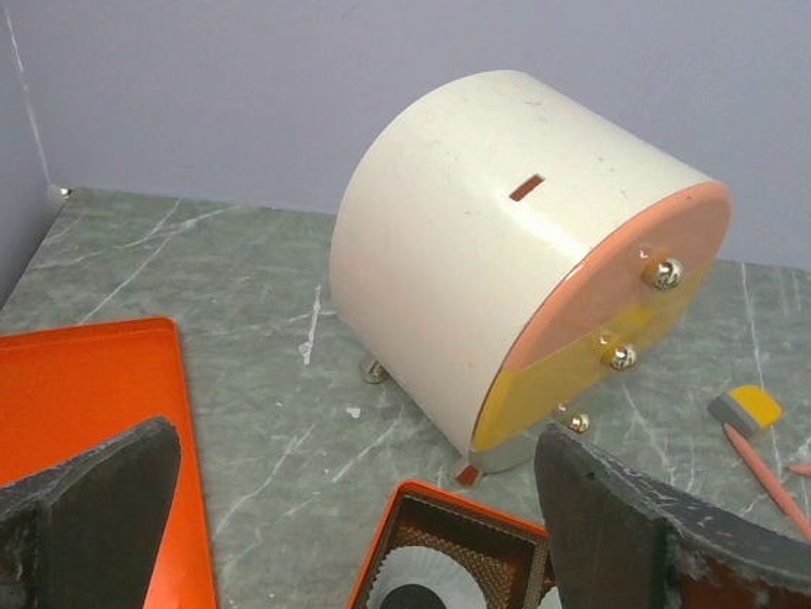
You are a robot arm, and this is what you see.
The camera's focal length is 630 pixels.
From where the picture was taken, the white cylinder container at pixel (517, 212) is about 35.2 centimeters away.
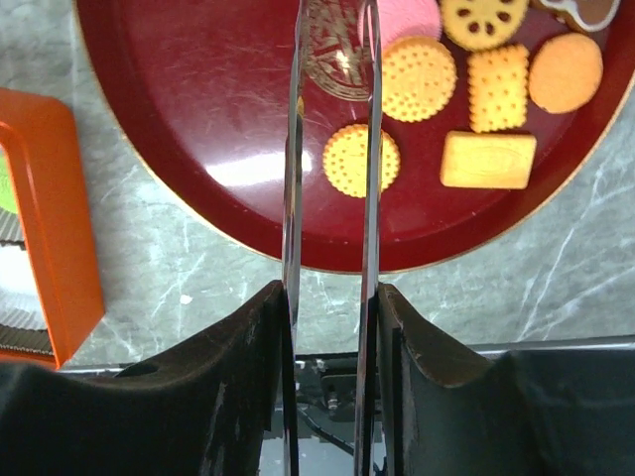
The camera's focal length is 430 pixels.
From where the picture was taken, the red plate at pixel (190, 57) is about 25.7 centimeters away.
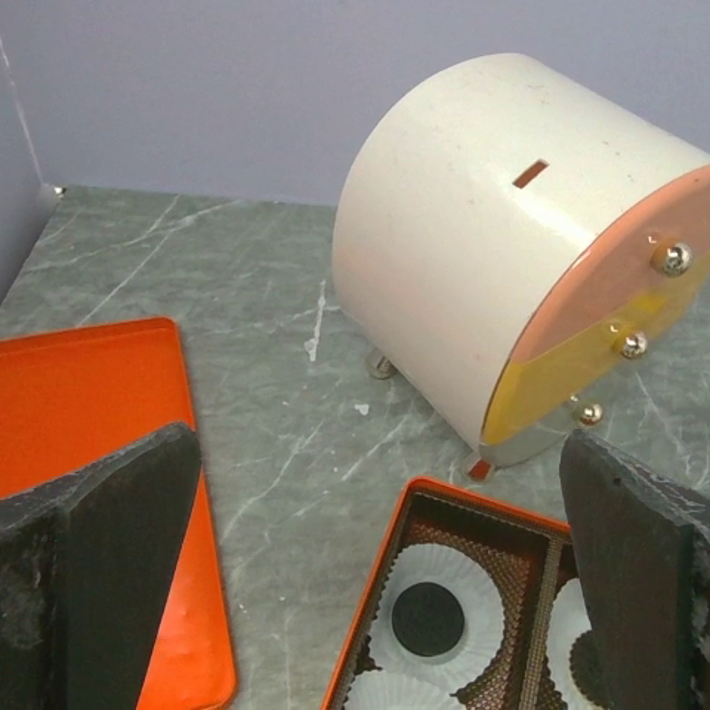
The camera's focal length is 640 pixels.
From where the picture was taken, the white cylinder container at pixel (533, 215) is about 34.1 centimeters away.
